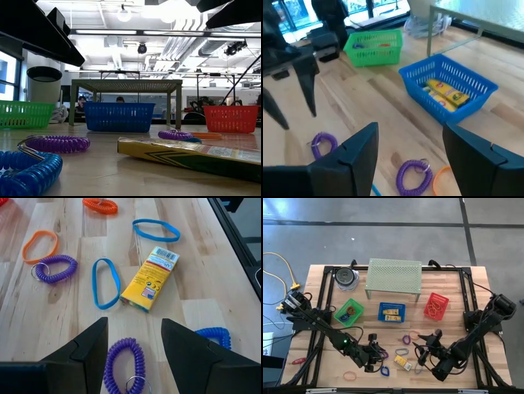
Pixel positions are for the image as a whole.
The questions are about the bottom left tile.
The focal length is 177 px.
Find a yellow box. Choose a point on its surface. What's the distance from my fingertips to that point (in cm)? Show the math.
Where the fingertips would meet: pixel (134, 328), depth ≈ 11.0 cm
Yellow box: pixel (150, 278), depth ≈ 21.3 cm
Ahead = object depth - fingertip depth = 21.3 - 11.0 = 10.3 cm
Right of the fingertips ≈ 2.8 cm
Down from the fingertips ≈ -4.1 cm
Straight-line distance = sqrt(ahead^2 + right^2 + down^2) = sqrt(10.3^2 + 2.8^2 + (-4.1)^2) = 11.4 cm
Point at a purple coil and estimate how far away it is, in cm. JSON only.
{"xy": [125, 360], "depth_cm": 17.9}
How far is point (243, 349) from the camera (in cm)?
18.1
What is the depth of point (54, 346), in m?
0.189
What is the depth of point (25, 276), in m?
0.239
